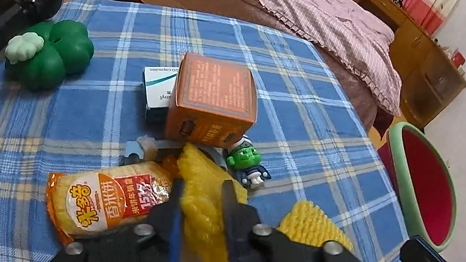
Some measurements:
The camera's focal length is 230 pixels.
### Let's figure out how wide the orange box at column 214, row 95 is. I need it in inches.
2.1 in, roughly.

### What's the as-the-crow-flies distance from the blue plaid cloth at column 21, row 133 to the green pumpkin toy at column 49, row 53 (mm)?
About 73 mm apart.

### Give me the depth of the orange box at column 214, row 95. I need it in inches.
Estimated at 5.3 in.

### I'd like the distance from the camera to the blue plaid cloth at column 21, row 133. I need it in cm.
It's roughly 14.3 cm from the lens.

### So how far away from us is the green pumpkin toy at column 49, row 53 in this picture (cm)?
That's 16.3 cm.

